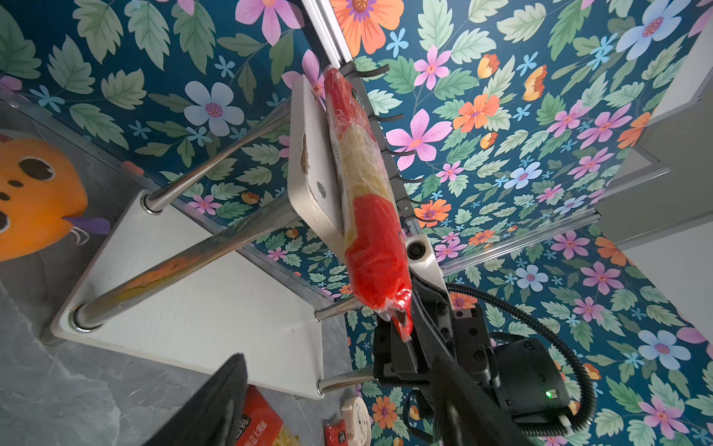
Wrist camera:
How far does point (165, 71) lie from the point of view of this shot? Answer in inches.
13.9in

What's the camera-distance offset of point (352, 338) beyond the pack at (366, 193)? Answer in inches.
33.7in

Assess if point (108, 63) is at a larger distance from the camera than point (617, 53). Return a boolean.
false

